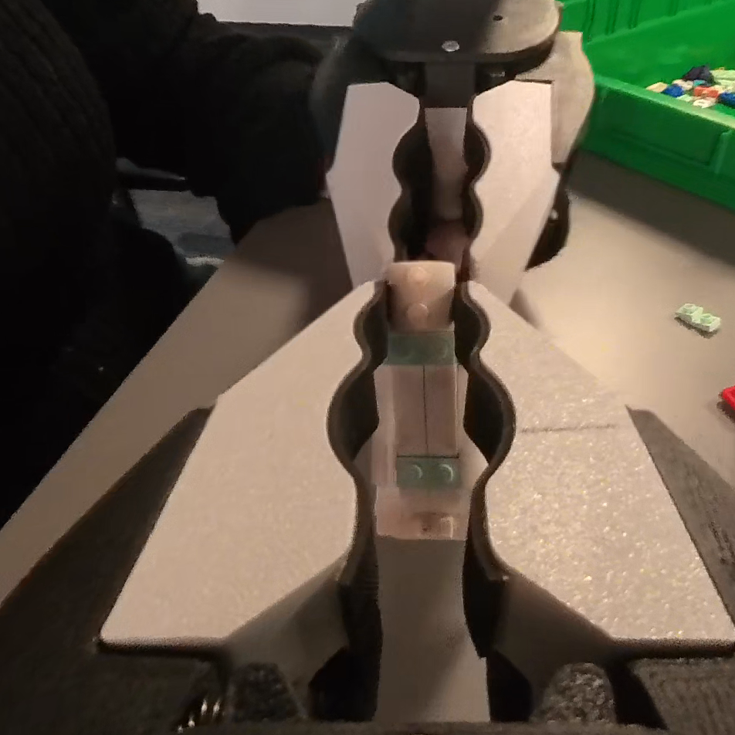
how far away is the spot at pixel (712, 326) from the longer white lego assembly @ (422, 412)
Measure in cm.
Approximately 17.0 cm
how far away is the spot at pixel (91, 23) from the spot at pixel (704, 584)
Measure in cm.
Approximately 37.7 cm
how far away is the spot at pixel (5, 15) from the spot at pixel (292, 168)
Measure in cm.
Approximately 14.1 cm
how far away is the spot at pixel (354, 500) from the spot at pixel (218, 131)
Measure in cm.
Approximately 33.2 cm
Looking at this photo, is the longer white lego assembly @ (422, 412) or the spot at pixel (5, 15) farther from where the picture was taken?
The spot at pixel (5, 15)
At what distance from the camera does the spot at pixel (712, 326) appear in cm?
Approximately 24.9 cm
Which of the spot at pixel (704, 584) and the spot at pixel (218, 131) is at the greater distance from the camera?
The spot at pixel (218, 131)
